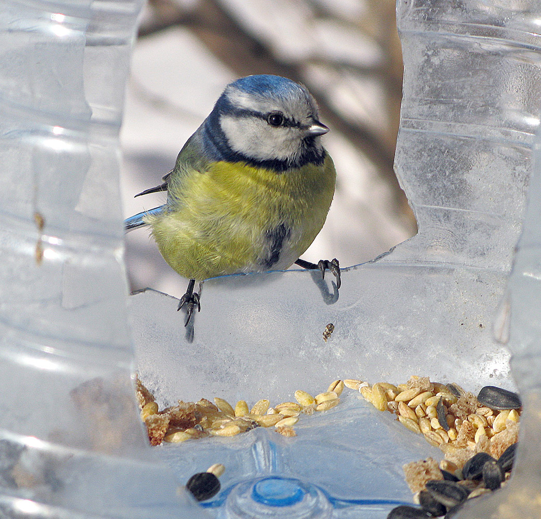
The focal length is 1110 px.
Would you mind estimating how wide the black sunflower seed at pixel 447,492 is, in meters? around 0.006 meters
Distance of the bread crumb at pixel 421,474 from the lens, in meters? around 0.287 meters
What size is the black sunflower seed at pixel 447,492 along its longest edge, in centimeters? around 1.0 centimeters
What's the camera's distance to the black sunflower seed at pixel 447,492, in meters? around 0.278 meters
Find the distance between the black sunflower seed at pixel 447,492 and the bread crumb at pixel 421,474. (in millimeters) around 11 millimeters
